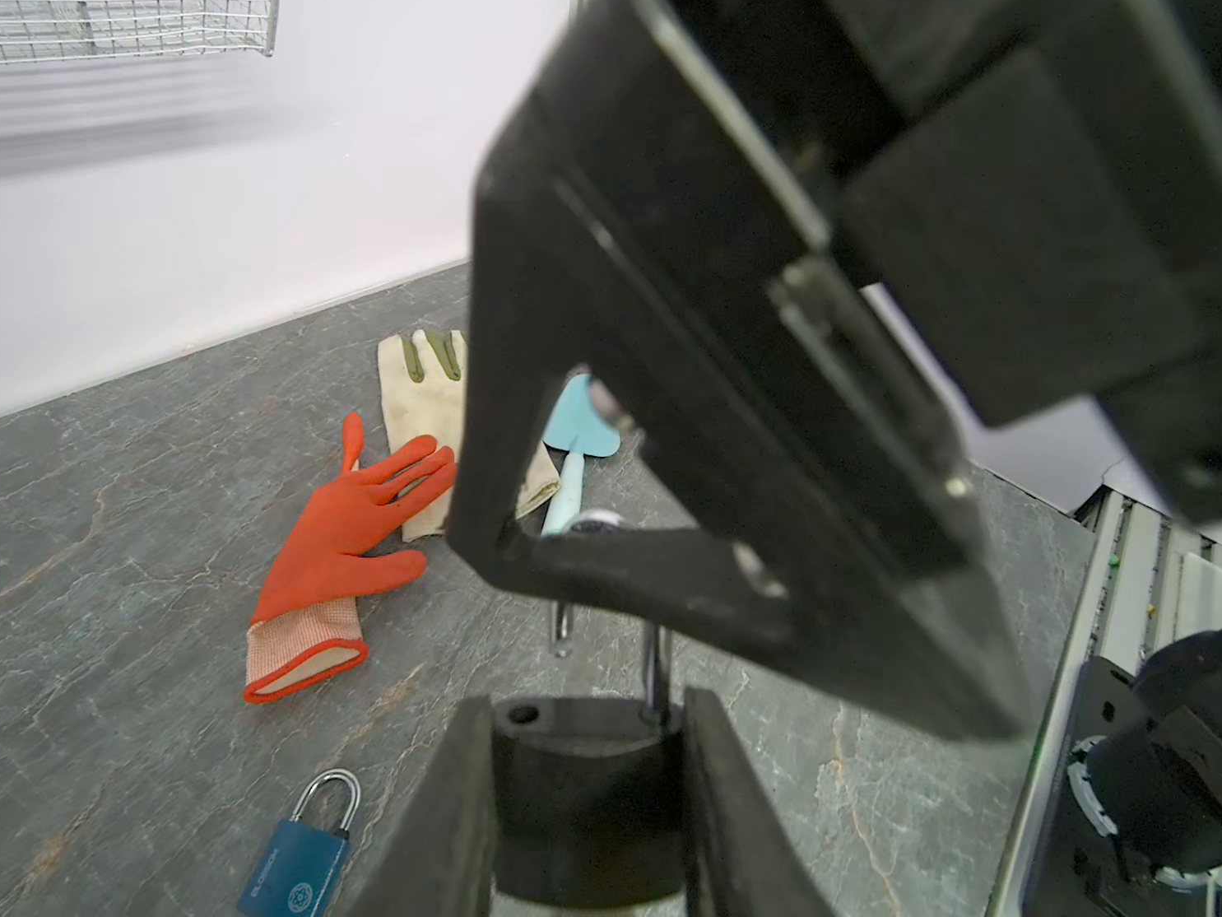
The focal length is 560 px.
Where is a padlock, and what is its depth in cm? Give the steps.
Pixel: (290, 887)
Edges: (275, 831), (341, 865)
Span in the image = sqrt((341 - 275)^2 + (865 - 831)^2) = 74 px
True span ≈ 3.7 cm
Distance from the camera = focal length * true span / span in the image = 560 * 3.7 / 74 = 28.0 cm
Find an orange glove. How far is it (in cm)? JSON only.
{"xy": [306, 640], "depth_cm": 33.5}
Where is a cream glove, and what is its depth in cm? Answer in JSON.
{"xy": [421, 370], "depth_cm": 54.6}
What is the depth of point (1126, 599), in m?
0.449
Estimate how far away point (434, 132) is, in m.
0.671
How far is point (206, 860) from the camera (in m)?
0.274
